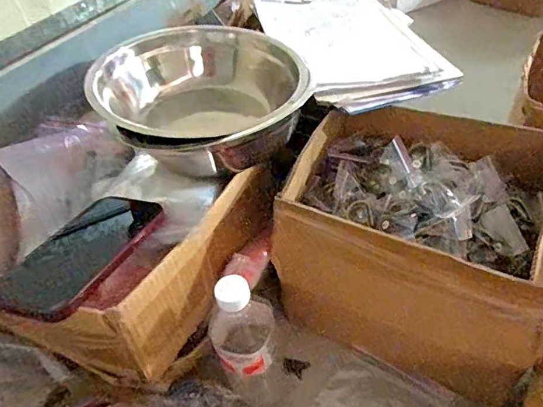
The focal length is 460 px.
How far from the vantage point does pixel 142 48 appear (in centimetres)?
60.1

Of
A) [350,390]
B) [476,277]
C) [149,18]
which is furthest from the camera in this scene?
[149,18]

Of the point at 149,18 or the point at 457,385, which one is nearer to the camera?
the point at 457,385

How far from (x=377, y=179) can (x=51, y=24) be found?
1.433ft

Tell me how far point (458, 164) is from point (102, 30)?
1.638 ft

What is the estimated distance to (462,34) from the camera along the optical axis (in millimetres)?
1377

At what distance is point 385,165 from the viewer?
0.58 m

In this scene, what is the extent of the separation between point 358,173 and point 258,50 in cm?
21.1

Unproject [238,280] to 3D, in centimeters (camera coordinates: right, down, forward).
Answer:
(-2.9, 7.2, 44.6)

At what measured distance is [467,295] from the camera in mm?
435

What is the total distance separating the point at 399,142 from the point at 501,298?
0.785ft

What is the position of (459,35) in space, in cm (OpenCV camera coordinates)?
(59.4, -53.0, 138.0)

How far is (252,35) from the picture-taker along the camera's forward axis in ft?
2.02

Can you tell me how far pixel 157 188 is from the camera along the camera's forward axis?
0.55 m

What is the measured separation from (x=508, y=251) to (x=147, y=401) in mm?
439

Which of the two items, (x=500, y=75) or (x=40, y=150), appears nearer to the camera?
(x=40, y=150)

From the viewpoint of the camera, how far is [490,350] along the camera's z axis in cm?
46.8

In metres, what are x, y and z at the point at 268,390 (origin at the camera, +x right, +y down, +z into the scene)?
(-0.002, 0.234, 0.591)

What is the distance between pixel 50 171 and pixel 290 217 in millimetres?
326

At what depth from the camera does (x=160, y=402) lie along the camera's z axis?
540 mm

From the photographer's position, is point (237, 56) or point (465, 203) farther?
point (237, 56)

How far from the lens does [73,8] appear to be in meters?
0.60

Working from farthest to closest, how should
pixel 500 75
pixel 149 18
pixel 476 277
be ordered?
pixel 500 75 > pixel 149 18 > pixel 476 277
